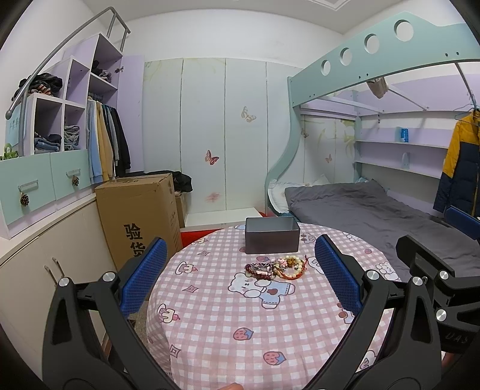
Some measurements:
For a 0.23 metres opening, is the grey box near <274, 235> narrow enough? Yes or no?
yes
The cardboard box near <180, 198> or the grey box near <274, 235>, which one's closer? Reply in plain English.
Of the grey box near <274, 235> and the cardboard box near <180, 198>, nearest the camera position is the grey box.
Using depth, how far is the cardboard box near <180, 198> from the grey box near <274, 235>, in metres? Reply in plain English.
distance from the cardboard box near <180, 198> to the grey box near <274, 235> is roughly 1.030 metres
